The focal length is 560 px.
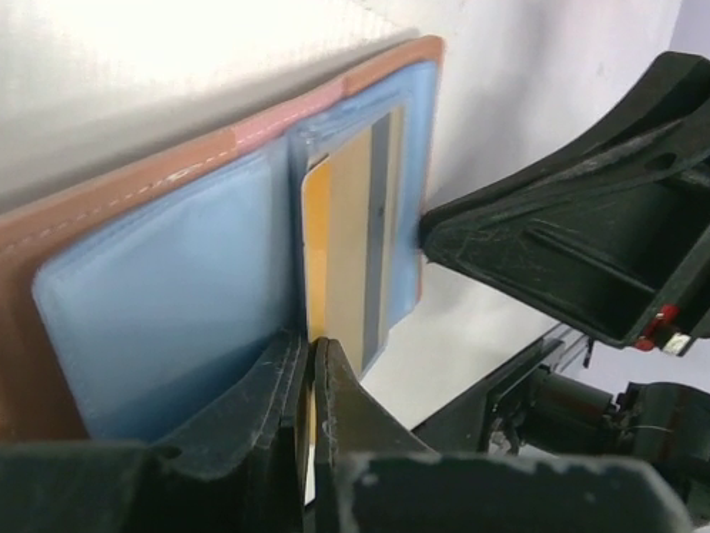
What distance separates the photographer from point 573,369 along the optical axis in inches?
25.70

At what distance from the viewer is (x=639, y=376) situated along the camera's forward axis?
70.0 centimetres

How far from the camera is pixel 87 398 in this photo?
0.10m

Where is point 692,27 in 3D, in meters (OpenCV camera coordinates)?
(0.362, -0.257, 0.619)

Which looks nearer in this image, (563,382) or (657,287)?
(657,287)

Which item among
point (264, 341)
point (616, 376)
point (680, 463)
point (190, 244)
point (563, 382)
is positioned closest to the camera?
point (190, 244)

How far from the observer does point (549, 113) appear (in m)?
0.32

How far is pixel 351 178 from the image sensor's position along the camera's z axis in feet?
0.47

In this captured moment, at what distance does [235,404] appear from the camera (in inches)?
3.65

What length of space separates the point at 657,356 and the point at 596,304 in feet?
1.88

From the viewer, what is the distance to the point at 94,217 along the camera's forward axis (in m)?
0.09

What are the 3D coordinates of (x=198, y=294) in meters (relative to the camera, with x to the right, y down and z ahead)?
(-0.032, 0.006, 0.112)

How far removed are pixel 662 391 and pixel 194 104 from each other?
39.7cm

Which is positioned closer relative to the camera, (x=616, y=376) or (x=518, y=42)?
(x=518, y=42)

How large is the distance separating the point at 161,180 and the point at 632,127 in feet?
0.58

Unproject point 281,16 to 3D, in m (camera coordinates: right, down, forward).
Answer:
(-0.017, -0.058, 0.129)

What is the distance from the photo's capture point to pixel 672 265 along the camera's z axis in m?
0.19

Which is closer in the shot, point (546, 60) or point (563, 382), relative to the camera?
point (546, 60)

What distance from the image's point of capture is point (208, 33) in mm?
114

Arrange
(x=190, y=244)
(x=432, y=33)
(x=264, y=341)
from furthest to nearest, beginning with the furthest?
(x=432, y=33) > (x=264, y=341) > (x=190, y=244)

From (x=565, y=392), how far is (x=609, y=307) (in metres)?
0.26

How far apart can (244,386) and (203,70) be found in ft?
0.21

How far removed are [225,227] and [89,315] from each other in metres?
0.03
